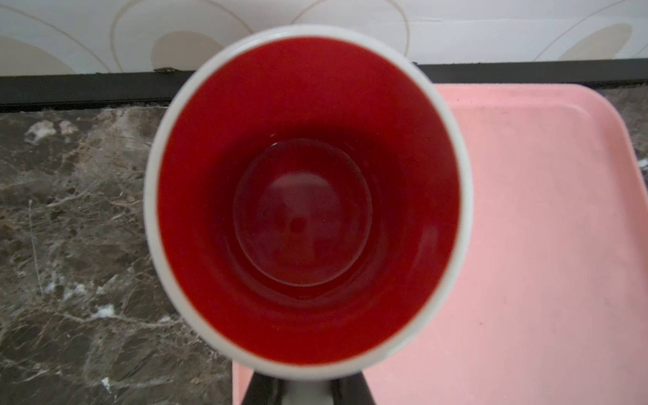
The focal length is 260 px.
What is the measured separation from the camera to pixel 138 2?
0.137 m

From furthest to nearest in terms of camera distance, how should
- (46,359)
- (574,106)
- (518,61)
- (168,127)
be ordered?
(518,61) → (574,106) → (46,359) → (168,127)

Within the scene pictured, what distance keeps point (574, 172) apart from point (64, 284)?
32.7 centimetres

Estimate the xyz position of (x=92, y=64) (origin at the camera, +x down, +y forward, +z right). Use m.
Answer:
(-0.090, 0.166, -0.162)

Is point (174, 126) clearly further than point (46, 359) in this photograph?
No

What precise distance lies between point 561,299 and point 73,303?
11.28 inches

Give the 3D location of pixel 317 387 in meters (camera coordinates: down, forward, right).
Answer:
(0.044, 0.067, -0.002)

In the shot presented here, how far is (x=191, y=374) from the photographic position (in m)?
0.135

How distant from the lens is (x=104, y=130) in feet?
0.487

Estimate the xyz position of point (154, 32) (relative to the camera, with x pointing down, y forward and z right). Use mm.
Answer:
(-103, 156, -110)

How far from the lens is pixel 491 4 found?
0.181 m

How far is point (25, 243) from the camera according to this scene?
0.132 metres

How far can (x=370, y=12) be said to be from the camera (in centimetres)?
17.0

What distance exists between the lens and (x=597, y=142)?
7.71 inches

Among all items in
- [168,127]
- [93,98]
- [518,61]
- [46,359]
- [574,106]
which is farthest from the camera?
[518,61]

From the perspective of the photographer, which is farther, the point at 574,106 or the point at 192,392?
the point at 574,106

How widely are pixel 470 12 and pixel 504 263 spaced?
0.161 meters

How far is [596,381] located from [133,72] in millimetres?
355

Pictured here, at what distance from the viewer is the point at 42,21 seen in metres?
0.136

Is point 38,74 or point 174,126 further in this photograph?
point 38,74

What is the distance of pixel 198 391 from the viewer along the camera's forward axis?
135 millimetres

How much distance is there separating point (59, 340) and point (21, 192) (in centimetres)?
8.2

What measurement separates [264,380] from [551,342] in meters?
0.187
